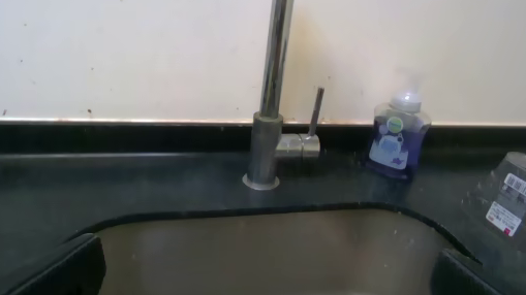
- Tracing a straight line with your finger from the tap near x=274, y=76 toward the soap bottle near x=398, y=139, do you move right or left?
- right
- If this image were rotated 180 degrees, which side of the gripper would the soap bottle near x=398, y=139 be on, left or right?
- left
